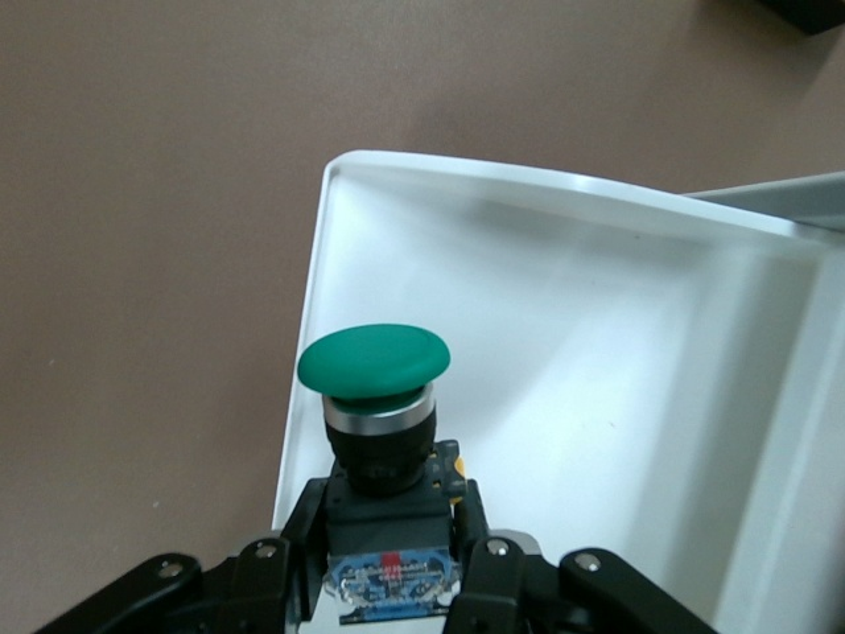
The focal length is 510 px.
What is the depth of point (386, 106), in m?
0.266
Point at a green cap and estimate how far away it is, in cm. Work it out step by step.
Pixel: (376, 359)
Endpoints: (297, 368), (449, 355)
Apparent size = √((449 - 297)² + (368 - 355)²) = 153 px
Physical size ≈ 3.9 cm
Distance from the camera = focal length × physical size / apparent size = 510 × 3.9 / 153 = 13.0 cm
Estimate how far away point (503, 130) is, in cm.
27.6
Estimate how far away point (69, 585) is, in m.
0.297
